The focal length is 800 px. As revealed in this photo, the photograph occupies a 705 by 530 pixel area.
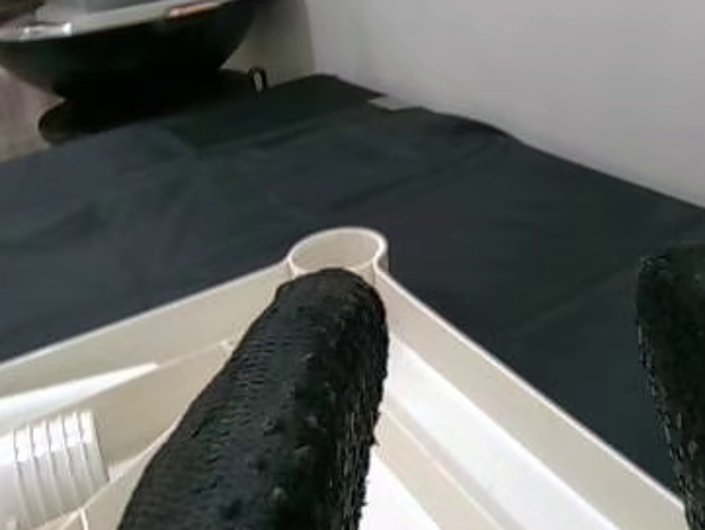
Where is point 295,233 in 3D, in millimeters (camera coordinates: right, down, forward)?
(-36, -21, 535)

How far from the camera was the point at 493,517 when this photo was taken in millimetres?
288

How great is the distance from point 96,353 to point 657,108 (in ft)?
1.221

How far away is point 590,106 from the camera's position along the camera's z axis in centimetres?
56.3

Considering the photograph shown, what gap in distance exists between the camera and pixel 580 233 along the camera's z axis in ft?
1.579

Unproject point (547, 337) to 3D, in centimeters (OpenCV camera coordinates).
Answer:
(9.6, 3.6, 38.6)

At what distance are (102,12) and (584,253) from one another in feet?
2.081

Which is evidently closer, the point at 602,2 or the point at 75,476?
the point at 75,476

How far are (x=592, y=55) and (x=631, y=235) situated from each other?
0.152 metres

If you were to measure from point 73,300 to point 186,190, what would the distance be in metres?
0.168

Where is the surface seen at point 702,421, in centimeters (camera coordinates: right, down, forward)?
(3.6, 1.6, 7.8)

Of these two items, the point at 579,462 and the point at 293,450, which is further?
the point at 579,462

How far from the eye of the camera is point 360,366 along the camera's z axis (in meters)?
0.085

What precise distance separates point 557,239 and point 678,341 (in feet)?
1.322

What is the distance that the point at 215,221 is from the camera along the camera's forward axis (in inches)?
22.49

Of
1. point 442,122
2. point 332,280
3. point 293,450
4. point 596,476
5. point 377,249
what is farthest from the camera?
point 442,122

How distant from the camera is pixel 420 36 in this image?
740 mm

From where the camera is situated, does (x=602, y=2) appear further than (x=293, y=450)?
Yes

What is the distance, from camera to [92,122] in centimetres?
91.6

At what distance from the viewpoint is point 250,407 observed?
2.70 inches

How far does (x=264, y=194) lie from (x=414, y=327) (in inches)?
10.21

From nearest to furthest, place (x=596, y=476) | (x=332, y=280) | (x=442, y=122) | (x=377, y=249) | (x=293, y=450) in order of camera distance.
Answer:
(x=293, y=450), (x=332, y=280), (x=596, y=476), (x=377, y=249), (x=442, y=122)

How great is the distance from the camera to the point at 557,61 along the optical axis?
1.903 ft
